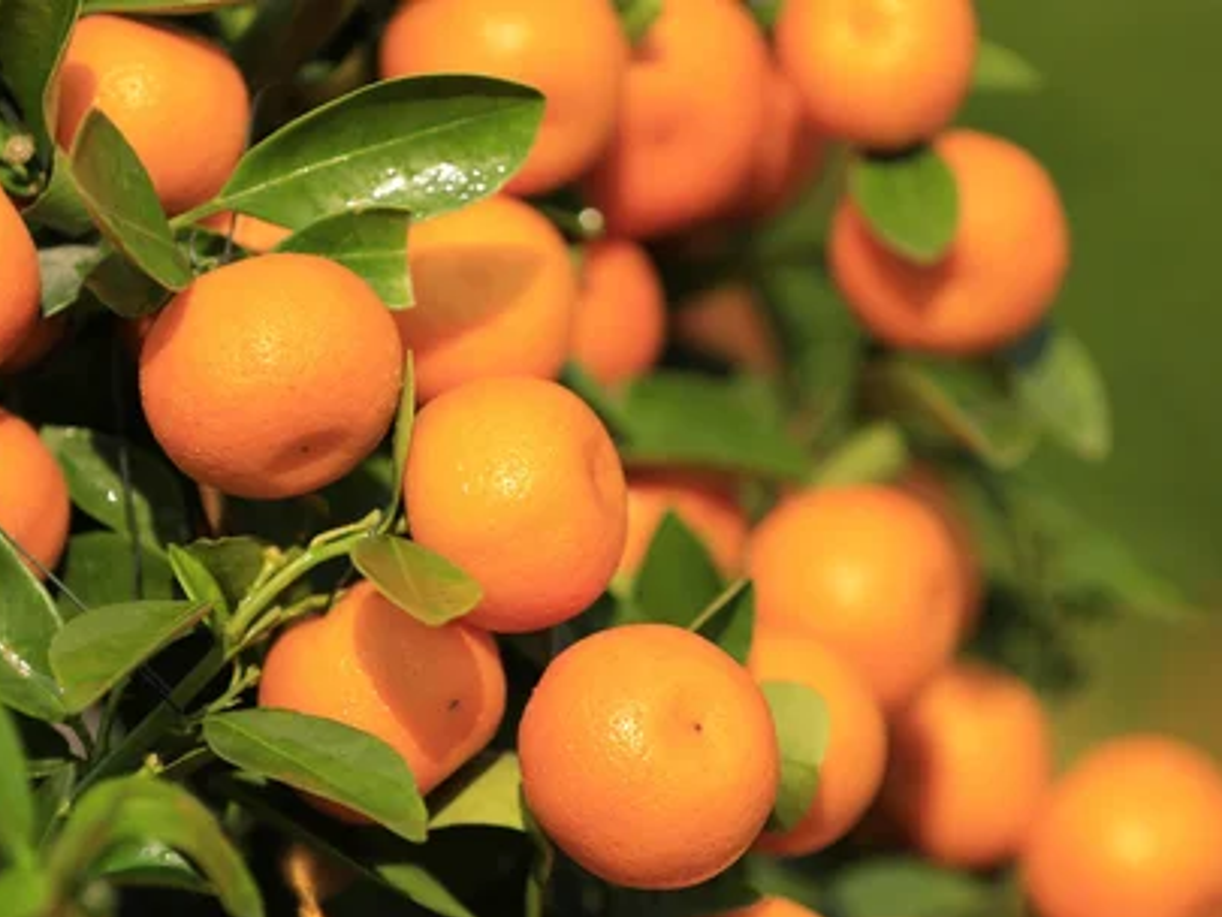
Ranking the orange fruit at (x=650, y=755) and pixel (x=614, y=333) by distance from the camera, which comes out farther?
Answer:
Pixel (x=614, y=333).
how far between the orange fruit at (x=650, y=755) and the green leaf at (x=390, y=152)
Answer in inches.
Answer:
4.7 inches.
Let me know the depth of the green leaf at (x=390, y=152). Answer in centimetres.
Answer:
58.8 centimetres.
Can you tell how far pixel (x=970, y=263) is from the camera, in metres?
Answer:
0.714 metres.
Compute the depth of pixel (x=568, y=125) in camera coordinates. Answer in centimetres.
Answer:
62.9 centimetres.
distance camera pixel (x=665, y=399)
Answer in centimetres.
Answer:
70.0 centimetres.
